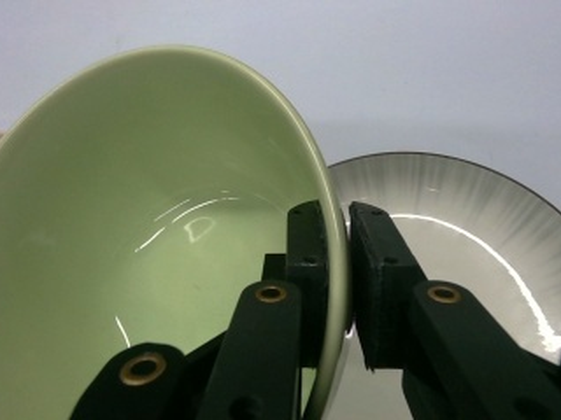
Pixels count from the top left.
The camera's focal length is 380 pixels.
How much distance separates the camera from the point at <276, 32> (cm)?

33.2 cm

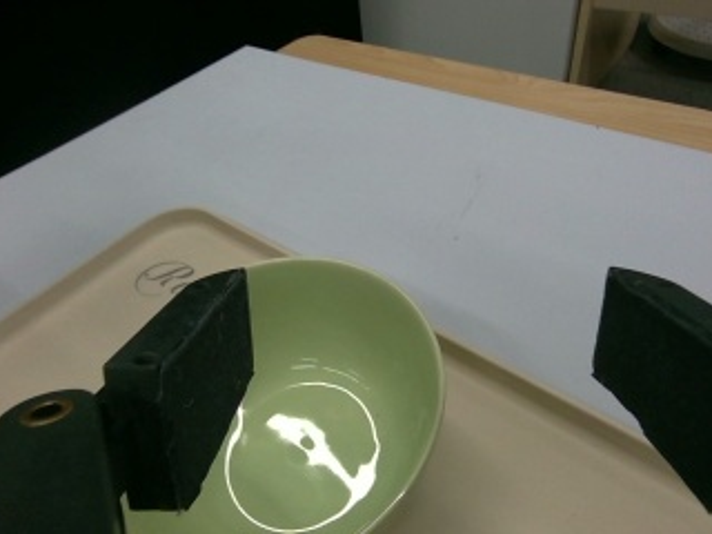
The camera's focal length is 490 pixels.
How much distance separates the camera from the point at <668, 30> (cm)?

145.2 cm

